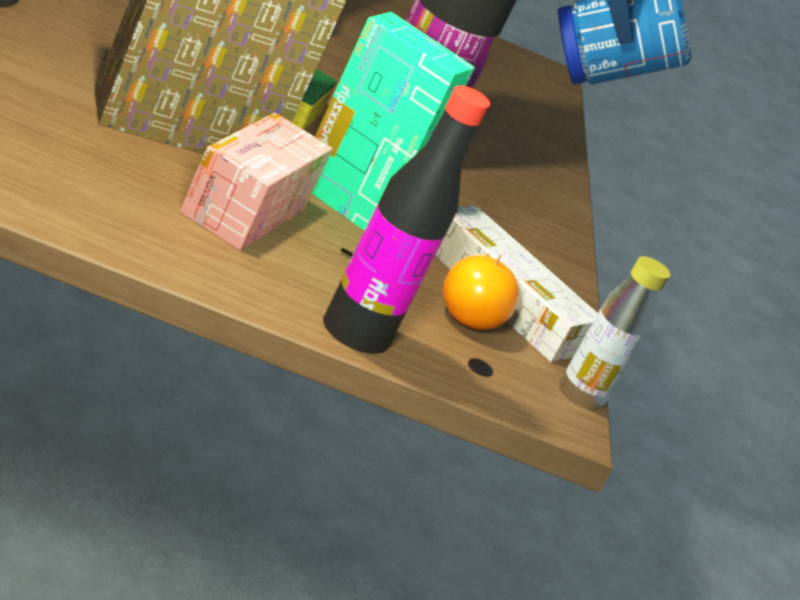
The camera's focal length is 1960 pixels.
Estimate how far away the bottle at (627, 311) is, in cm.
170.7
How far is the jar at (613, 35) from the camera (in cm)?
196.0
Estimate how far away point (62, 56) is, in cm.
181.5
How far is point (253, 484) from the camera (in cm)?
252.7
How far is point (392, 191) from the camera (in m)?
1.542
